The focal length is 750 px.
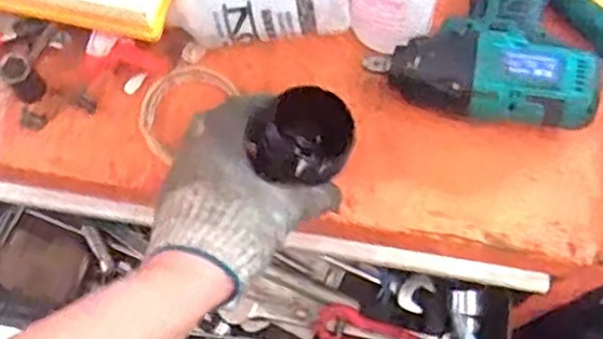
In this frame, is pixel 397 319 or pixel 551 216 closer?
pixel 551 216

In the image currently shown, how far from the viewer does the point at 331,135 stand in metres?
0.571

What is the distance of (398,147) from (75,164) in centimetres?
27.2

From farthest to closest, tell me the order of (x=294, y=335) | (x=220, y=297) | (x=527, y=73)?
(x=294, y=335) > (x=527, y=73) > (x=220, y=297)

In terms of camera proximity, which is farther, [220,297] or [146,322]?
[220,297]

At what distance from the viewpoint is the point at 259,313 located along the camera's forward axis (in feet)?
2.653

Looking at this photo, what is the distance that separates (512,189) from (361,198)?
0.126 metres

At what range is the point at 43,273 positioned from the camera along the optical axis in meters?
0.827

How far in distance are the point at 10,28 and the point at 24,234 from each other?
0.281 meters

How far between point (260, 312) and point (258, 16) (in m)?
0.350

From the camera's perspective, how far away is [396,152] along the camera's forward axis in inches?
24.51

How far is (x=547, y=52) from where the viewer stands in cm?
56.3

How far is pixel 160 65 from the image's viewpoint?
65.3 centimetres

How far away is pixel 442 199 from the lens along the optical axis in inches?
24.09

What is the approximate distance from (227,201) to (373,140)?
0.542 feet

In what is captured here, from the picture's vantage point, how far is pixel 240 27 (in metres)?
0.603

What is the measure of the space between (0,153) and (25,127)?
30 millimetres

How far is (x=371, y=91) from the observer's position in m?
0.633

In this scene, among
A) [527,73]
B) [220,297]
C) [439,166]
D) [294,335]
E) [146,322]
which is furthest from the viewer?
[294,335]

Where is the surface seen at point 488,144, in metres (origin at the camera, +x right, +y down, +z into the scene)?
(0.159, -0.021, 0.629)

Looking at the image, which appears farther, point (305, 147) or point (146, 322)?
point (305, 147)

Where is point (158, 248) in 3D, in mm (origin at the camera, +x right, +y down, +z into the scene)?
(-97, 54, 505)

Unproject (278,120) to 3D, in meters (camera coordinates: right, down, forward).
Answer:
(-0.018, -0.037, 0.565)
